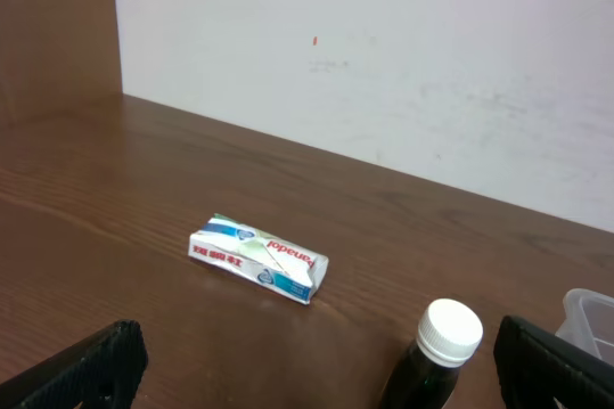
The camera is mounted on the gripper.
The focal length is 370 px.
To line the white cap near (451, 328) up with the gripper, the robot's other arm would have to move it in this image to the left.
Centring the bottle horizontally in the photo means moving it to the left.
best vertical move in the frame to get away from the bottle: up
